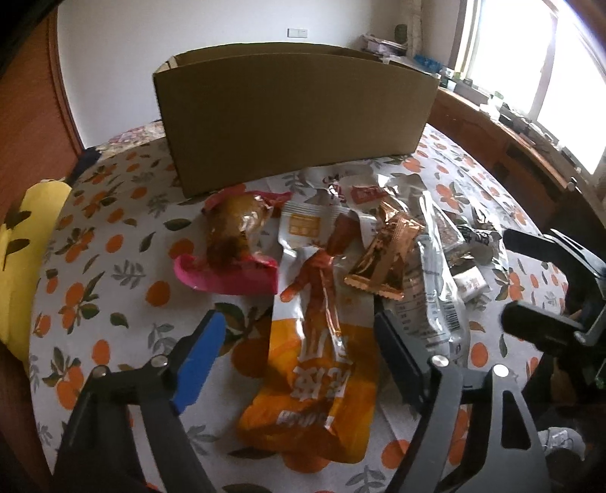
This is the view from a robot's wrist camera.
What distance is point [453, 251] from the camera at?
17 cm
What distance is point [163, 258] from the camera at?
16 cm
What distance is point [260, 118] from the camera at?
17 cm
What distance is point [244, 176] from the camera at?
21 cm
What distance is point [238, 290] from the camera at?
14 cm
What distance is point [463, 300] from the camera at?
13 cm
